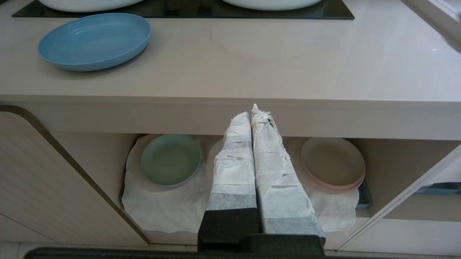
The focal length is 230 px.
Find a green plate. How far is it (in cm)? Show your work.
Position in the image: (170, 157)
Edge pixels: (140, 160), (200, 160)
Apparent size = 200 - 140 = 60 px
Real size ~ 19.0 cm
Distance = focal length * real size / apparent size = 230 * 19.0 / 60 = 72.8 cm
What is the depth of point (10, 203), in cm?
64.2
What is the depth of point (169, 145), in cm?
78.8
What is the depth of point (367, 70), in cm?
37.2
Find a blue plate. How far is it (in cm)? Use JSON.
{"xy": [101, 40], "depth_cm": 44.2}
